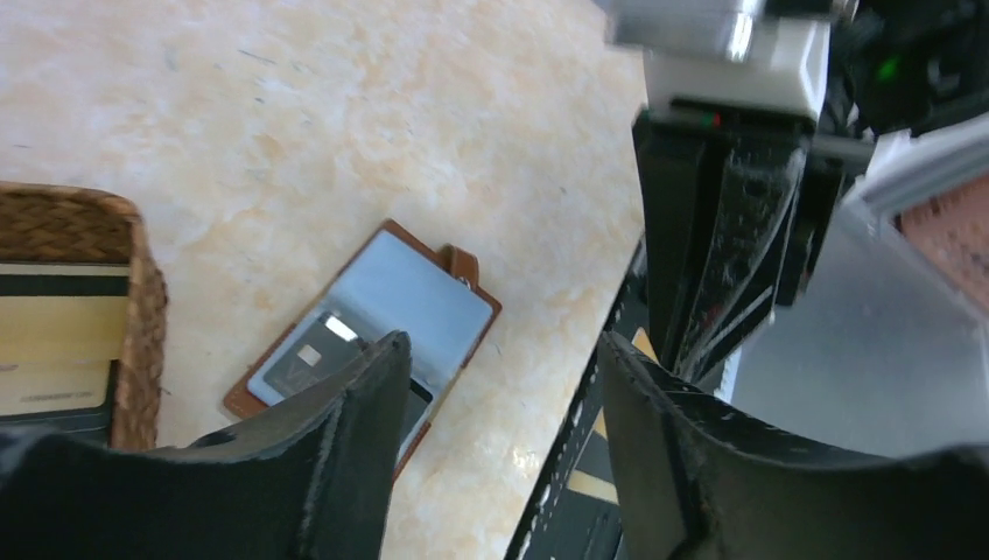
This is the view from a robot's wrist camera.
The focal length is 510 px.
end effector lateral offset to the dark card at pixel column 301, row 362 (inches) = left: 4.5
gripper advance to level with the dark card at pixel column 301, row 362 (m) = 0.067
